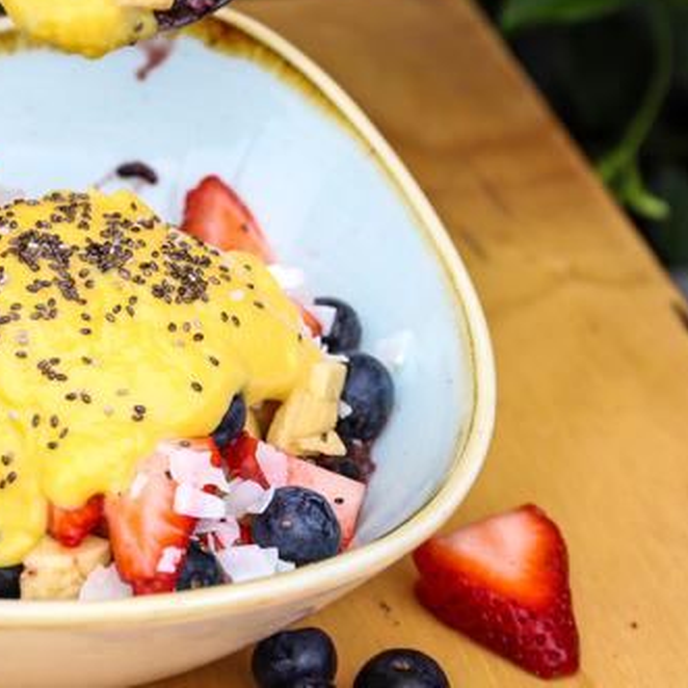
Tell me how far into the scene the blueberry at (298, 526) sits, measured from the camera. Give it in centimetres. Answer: ~45.0 centimetres
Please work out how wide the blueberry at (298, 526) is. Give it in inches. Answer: ~0.6 inches
